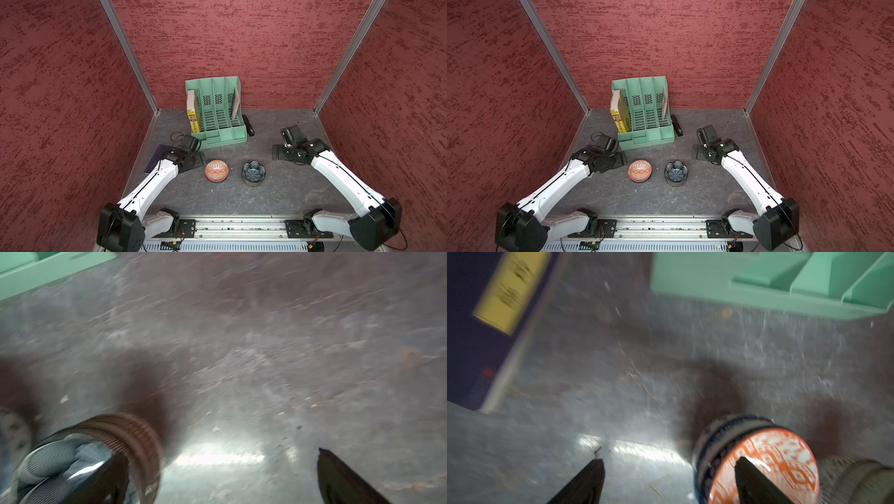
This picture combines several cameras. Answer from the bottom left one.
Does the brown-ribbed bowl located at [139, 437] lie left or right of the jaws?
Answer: Looks like left.
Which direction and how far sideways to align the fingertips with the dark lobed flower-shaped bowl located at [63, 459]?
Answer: It comes to 16 centimeters to the left.
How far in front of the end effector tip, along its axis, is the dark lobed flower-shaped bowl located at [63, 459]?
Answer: About 7 centimeters.
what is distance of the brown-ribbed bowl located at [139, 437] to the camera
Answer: 20 centimeters, roughly.
